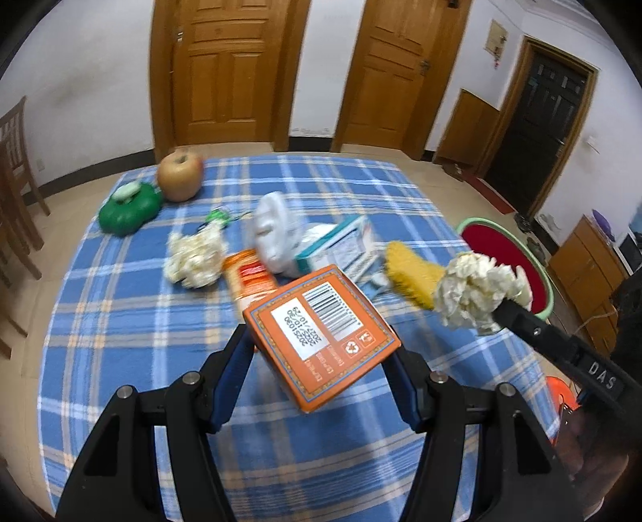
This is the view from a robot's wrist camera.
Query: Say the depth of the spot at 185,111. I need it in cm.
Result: The depth is 140.0 centimeters.
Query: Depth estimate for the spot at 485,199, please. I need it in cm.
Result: It's about 194.8 centimeters away.
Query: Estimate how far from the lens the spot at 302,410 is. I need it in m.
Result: The depth is 0.075 meters.
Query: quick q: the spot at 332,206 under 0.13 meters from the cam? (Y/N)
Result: N
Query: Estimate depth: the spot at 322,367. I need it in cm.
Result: I'd estimate 8.3 centimeters.
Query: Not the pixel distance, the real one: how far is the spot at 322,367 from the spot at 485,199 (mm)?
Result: roughly 2572 millimeters
